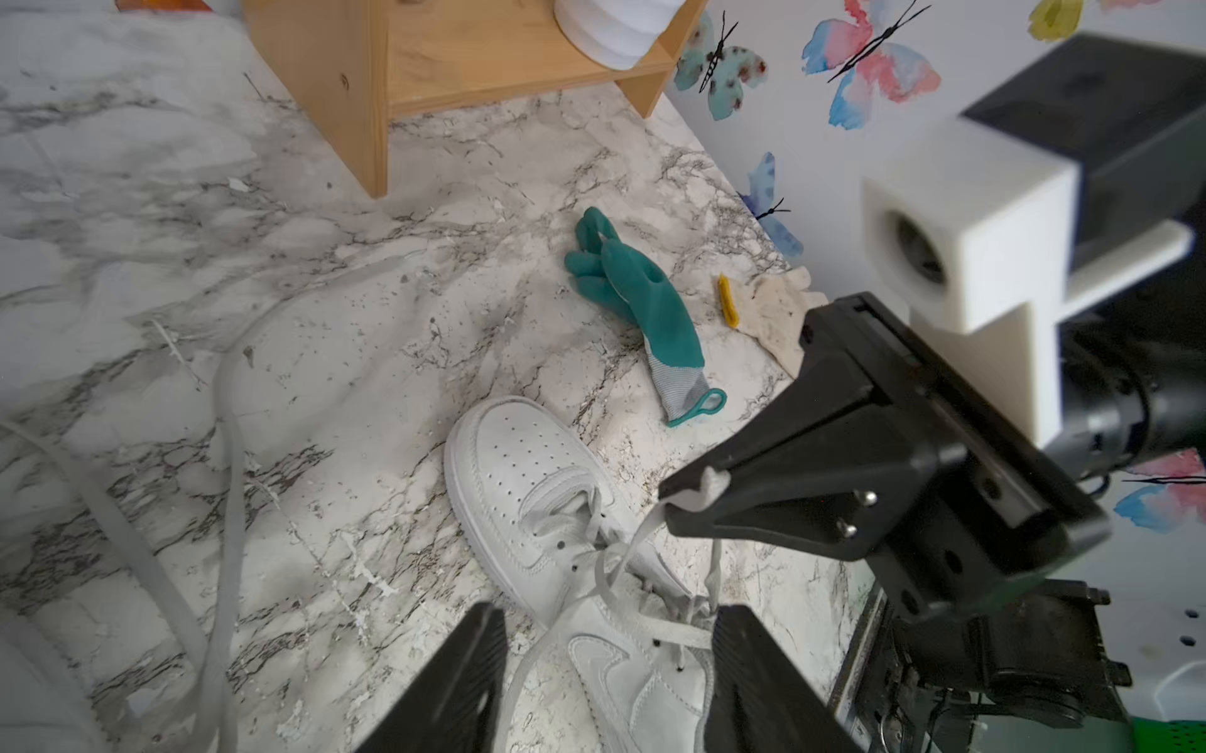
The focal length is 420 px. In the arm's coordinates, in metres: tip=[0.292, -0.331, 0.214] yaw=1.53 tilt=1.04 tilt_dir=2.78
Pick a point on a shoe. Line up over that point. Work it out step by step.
Shoe: pixel (546, 519)
Spot straight below the gripper: (449, 624)
Offset right in the image: about 0.030 m
Offset up in the image: about 0.047 m
Image right, in the arm's axes = (cos(yaw), sin(yaw)) = (cos(1.53), sin(1.53)) = (0.041, 0.999)
Image up, in the arm's axes = (-sin(yaw), cos(yaw)) = (-0.999, 0.041)
Move = offset right * image right + offset up * image up = 0.030 * (0.041, 0.999) + 0.047 * (-0.999, 0.041) = (-0.046, 0.032) m
Goal = tip + move = (0.292, -0.331) + (-0.046, 0.032) = (0.246, -0.299) m
Distance to move = sqrt((-0.046)^2 + 0.032^2) = 0.056 m
Lined up to begin with (within 0.02 m)? 0.056 >= 0.02, so no
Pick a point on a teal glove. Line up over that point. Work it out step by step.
Teal glove: pixel (622, 280)
Spot straight below the gripper: (449, 624)
Offset right in the image: about 0.096 m
Offset up in the image: about 0.250 m
Image right, in the arm's axes = (cos(yaw), sin(yaw)) = (cos(1.53), sin(1.53)) = (0.041, 0.999)
Image up, in the arm's axes = (-sin(yaw), cos(yaw)) = (-0.999, 0.041)
Move = offset right * image right + offset up * image up = 0.096 * (0.041, 0.999) + 0.250 * (-0.999, 0.041) = (-0.246, 0.106) m
Goal = tip + move = (0.292, -0.331) + (-0.246, 0.106) = (0.046, -0.225) m
Distance to move = sqrt((-0.246)^2 + 0.106^2) = 0.268 m
Lined up to begin with (within 0.02 m)? 0.268 >= 0.02, so no
